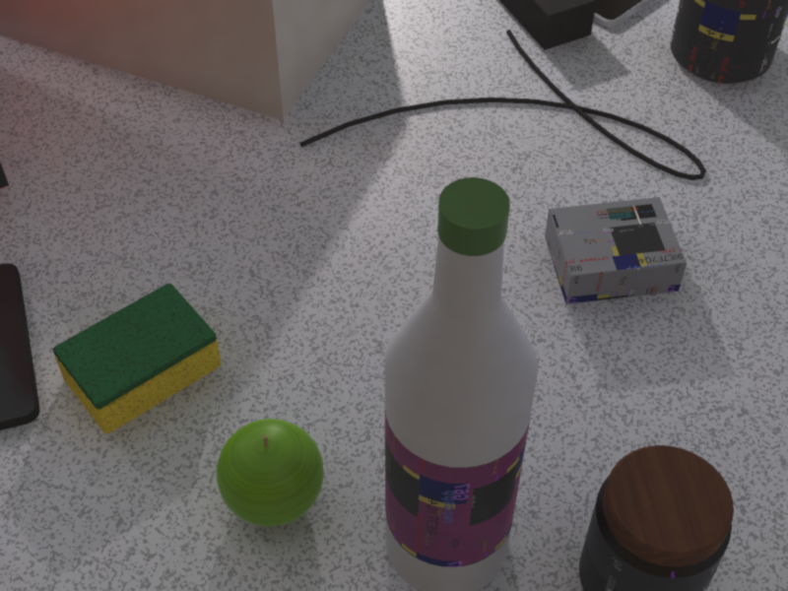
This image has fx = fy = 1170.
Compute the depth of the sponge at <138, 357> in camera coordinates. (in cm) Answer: 76.6
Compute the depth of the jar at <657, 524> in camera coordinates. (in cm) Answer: 61.9
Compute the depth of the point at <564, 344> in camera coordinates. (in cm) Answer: 81.9
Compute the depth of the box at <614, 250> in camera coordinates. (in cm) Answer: 83.1
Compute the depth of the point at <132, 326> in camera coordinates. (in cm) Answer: 78.2
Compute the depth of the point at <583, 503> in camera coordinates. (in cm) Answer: 73.9
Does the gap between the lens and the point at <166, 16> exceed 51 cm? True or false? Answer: true
